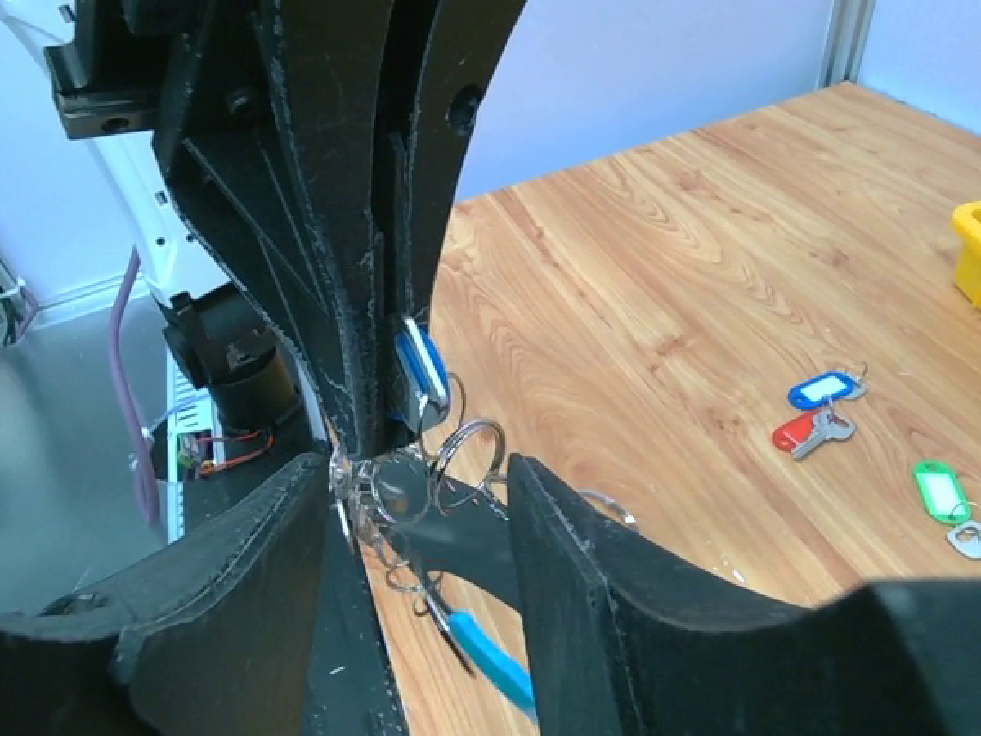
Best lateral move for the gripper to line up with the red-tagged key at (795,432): right.
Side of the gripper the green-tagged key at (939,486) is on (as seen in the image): right
